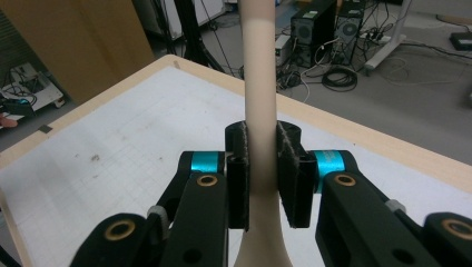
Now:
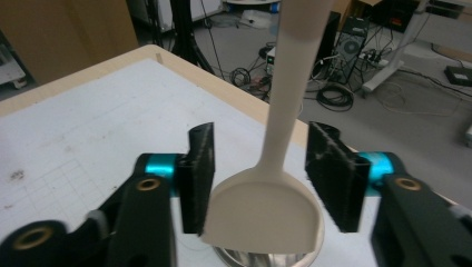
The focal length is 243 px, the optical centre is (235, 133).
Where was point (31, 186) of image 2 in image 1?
[106, 163]
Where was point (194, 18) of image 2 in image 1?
[200, 23]
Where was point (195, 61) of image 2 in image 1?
[206, 63]
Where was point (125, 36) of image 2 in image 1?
[141, 48]
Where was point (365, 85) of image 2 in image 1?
[368, 63]
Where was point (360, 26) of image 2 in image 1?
[356, 7]
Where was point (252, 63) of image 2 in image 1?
hidden
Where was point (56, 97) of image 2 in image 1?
[106, 104]
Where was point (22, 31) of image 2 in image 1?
[58, 58]
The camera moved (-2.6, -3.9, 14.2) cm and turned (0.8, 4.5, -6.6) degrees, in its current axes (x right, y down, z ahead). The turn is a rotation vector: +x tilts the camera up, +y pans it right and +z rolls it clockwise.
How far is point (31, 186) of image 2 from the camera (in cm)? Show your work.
Match in image 1: (106, 163)
Lens distortion: small
Without the rotation = (106, 163) rotated by (-0.8, -4.5, 6.6) degrees = (77, 151)
Parallax in x = 77 - 31 = 46 px
Pixels from centre = 77 - 235 = -158 px
Depth = (focal length * move right - pixels from centre * move ahead) / parallax = (243 * (-2.6) - (-158) * 14.2) / 46 = (-631.8 - (-2243.6)) / 46 = 1611.8 / 46 = 35.0 cm
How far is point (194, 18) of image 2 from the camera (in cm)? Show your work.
Match in image 1: (200, 23)
Lens distortion: small
Without the rotation = (200, 23) rotated by (-0.8, -4.5, 6.6) degrees = (193, 21)
Parallax in y = 21 - 18 = 3 px, too small to triangulate
Depth by eye ~ 217.0 cm
